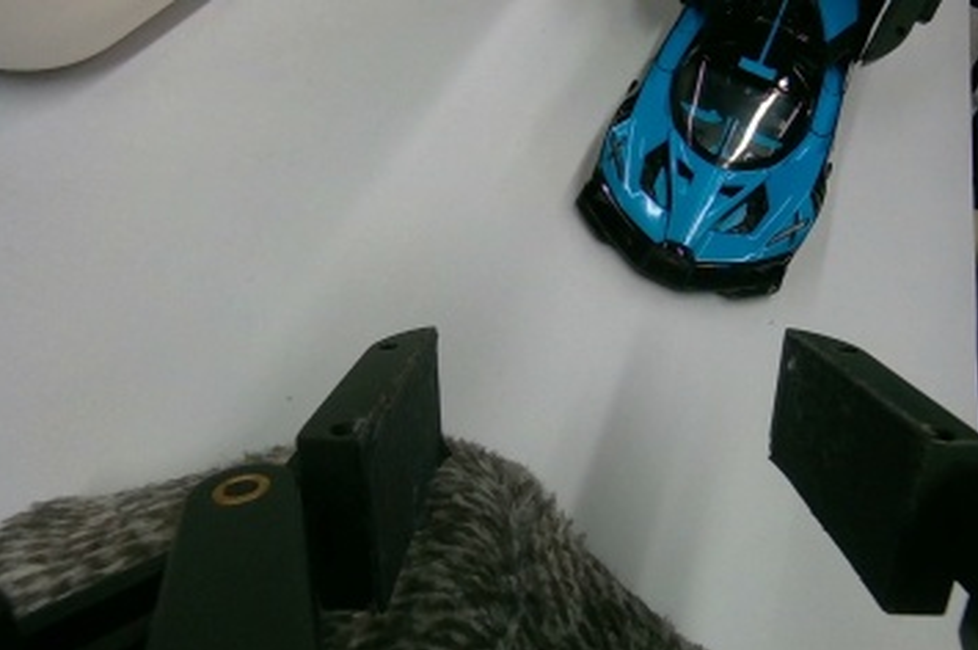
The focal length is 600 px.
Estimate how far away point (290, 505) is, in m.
0.061
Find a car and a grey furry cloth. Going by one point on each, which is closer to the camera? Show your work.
Car: at (701, 199), depth: about 17.2 cm
Grey furry cloth: at (505, 593), depth: about 9.3 cm
Depths: 9.3 < 17.2
Answer: grey furry cloth
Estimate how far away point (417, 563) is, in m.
0.088
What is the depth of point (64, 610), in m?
0.057
